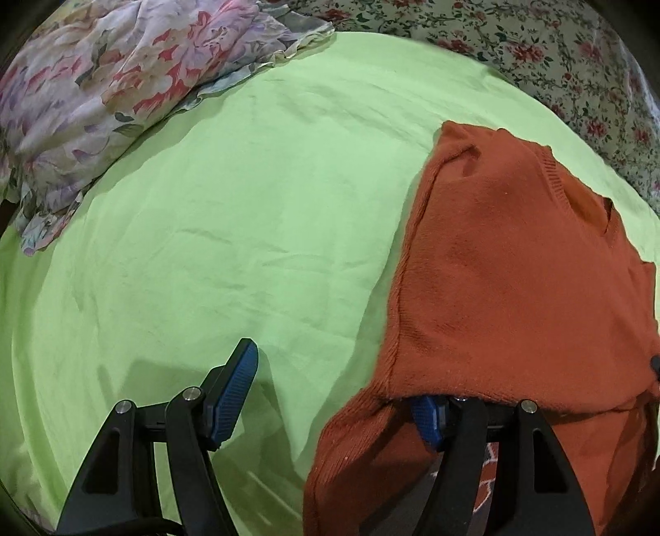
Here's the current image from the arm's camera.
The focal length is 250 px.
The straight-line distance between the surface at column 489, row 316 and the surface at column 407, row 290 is 4.7 centimeters.
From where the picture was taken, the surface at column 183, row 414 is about 6.1 centimeters away.
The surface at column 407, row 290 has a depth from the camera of 12.2 centimeters.
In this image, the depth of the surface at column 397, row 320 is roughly 11.6 centimeters.
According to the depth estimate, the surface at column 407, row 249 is 13.2 centimeters from the camera.
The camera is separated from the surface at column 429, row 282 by 12.0 centimeters.
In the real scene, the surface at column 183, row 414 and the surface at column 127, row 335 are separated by 11.1 centimeters, point to point.
